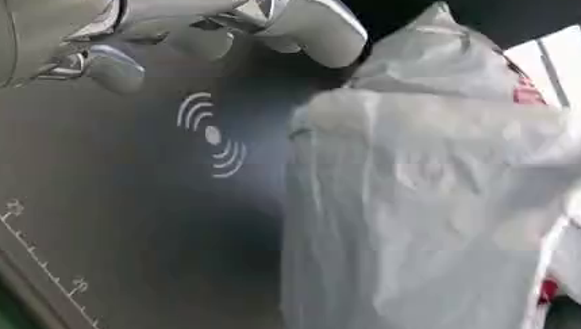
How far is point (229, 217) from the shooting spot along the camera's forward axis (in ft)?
1.08

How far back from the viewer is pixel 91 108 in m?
0.28

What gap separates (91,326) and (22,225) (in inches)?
2.24

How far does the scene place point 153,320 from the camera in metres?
0.28

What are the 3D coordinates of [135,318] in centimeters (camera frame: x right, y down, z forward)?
(-7.6, 7.6, 27.3)

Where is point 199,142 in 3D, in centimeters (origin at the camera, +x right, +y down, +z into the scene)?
(-5.2, -1.2, 32.6)

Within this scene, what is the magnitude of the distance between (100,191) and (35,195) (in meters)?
0.03

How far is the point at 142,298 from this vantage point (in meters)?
0.28

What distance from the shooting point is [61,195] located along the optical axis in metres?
0.26

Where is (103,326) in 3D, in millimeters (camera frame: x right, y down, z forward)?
(-89, 77, 261)

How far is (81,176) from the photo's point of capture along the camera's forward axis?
27.1 cm

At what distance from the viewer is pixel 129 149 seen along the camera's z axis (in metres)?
0.29

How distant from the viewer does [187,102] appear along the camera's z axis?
0.33 metres

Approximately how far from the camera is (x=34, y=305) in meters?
0.25
